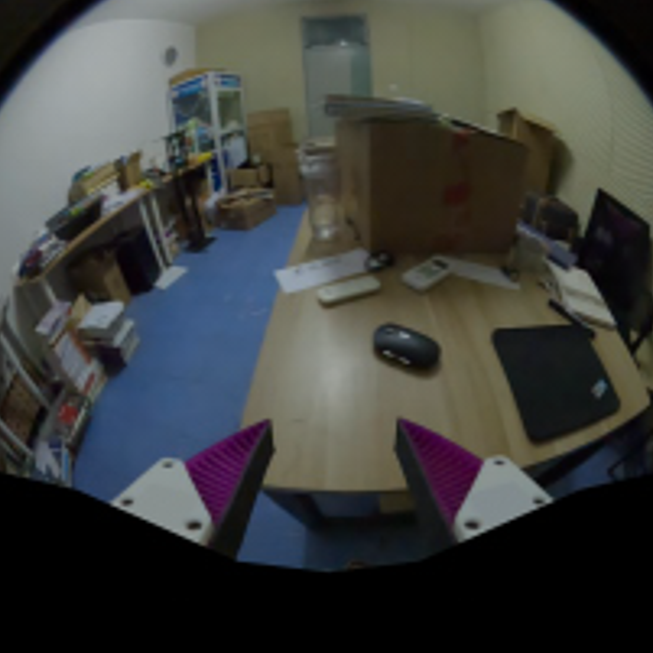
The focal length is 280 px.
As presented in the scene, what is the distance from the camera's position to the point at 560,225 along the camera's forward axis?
4.413 feet

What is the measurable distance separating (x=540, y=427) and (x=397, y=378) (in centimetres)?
22.3

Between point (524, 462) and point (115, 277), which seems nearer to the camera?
point (524, 462)

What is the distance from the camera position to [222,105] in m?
2.518

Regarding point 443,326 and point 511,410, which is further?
point 443,326

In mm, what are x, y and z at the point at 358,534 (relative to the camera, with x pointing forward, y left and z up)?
(746, -105, -691)

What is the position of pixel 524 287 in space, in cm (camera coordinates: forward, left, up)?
(51.6, -44.2, 8.2)

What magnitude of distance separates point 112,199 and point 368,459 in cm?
235.5

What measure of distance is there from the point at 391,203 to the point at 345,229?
0.227 meters

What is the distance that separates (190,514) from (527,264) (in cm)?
76.5

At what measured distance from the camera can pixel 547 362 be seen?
0.356m

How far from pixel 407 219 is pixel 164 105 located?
3.462 m

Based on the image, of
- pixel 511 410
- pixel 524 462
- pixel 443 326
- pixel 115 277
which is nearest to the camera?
pixel 524 462

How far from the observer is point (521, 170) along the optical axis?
472 mm

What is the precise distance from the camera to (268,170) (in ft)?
9.355

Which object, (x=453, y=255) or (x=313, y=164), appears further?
(x=453, y=255)

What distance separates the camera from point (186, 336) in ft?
5.000

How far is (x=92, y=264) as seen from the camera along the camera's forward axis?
4.594 feet

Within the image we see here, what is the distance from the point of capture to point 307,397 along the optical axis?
0.362 metres

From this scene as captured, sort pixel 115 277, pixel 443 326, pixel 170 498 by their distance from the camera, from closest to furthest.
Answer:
pixel 170 498 < pixel 443 326 < pixel 115 277

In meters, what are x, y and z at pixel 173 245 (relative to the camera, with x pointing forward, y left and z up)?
(2.278, 1.413, 0.736)

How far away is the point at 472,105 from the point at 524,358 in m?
3.979

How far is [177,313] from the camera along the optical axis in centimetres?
168.3
